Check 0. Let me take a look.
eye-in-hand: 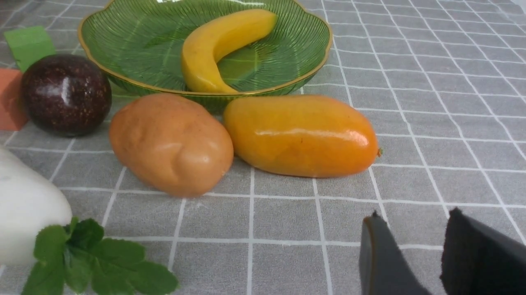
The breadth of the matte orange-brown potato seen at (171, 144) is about 3.3 in.
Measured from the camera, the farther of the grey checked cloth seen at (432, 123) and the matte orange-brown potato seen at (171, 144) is the grey checked cloth.
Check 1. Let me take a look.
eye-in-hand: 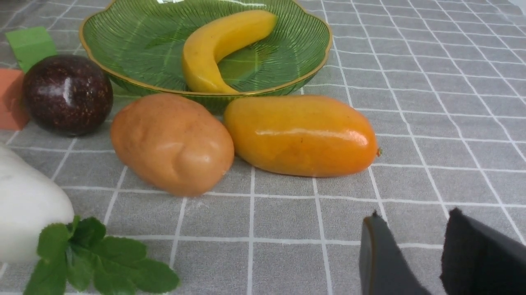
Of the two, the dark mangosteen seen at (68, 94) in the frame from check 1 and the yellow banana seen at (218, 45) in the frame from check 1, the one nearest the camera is the dark mangosteen.
